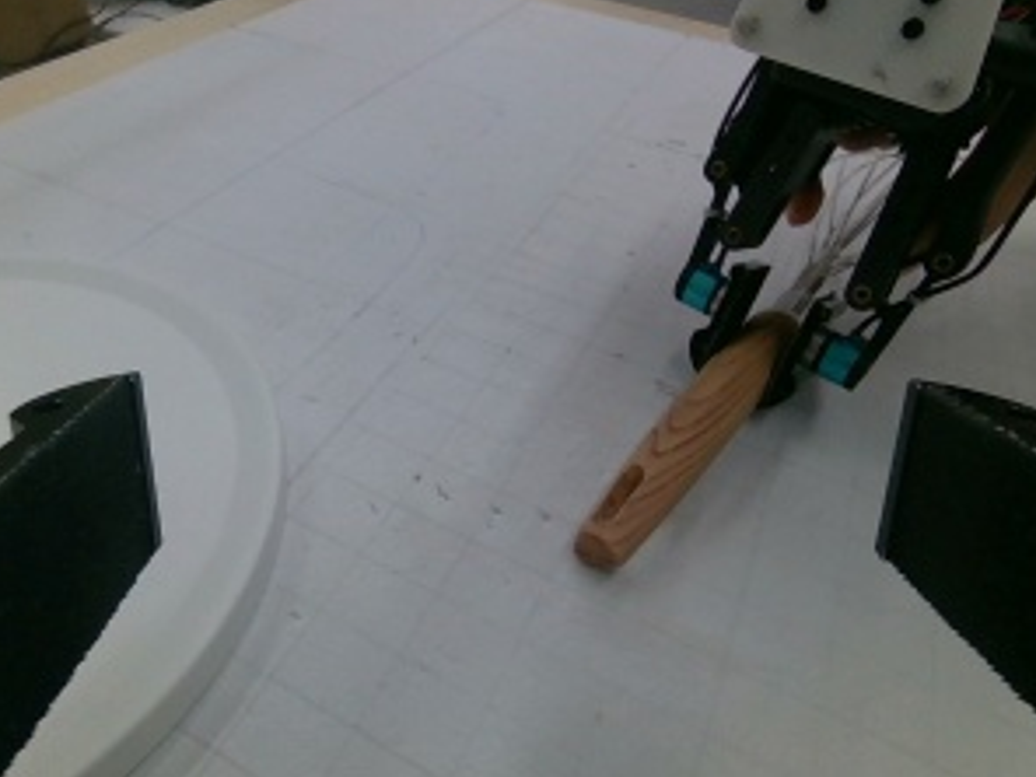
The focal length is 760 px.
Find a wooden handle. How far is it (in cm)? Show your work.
Location: (684, 442)
Endpoints: (659, 418), (711, 459)
Apparent size = √((711 − 659)² + (459 − 418)²) = 66 px
Physical size ≈ 1.9 cm
Distance = focal length × physical size / apparent size = 760 × 1.9 / 66 = 21.9 cm
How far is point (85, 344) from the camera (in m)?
0.246
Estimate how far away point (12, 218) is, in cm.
31.4
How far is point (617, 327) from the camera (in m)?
0.289
